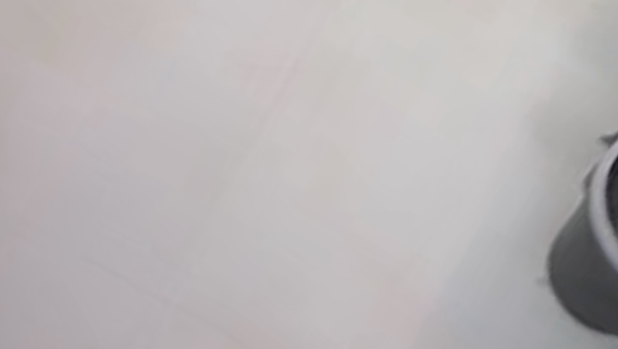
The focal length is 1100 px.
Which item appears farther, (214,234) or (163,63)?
(163,63)

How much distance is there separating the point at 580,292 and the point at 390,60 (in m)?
0.493

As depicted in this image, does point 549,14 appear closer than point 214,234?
No

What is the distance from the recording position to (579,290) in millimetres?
1625

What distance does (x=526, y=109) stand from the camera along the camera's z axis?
5.936ft

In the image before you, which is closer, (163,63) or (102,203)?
(102,203)

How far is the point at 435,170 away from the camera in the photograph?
1.769m

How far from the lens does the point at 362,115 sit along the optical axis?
1786mm

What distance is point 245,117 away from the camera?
5.847 ft

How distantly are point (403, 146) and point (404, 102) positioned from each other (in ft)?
0.246

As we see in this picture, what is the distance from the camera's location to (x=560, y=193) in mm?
1758

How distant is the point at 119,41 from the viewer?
6.049ft

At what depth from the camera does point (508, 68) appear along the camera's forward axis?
182.8 centimetres

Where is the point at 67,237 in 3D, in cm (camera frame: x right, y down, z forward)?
(-35.6, 9.3, 162.2)

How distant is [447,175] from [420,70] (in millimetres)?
183

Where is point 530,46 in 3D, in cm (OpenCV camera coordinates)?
(36.9, -21.3, 183.5)

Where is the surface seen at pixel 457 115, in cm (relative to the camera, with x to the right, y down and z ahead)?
(24.2, -9.6, 179.9)

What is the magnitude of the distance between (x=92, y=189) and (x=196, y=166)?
0.166m

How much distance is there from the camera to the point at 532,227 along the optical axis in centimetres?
173.6

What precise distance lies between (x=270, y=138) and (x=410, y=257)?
29.4 cm

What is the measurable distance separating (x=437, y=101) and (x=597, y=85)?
0.272 m
